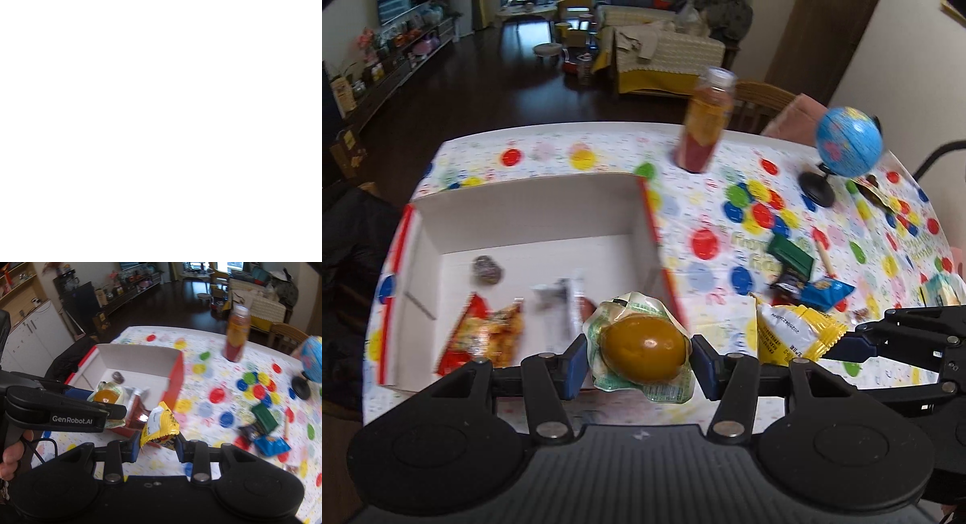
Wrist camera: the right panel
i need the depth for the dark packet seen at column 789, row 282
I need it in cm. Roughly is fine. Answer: 38
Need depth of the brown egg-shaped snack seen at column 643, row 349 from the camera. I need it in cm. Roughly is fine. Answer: 13
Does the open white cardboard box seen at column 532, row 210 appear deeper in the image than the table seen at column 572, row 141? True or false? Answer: false
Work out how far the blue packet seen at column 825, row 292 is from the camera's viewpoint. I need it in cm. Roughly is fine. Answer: 36
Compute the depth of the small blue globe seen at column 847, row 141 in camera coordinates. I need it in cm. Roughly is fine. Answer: 39
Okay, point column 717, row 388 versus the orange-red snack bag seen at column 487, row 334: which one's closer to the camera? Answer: point column 717, row 388
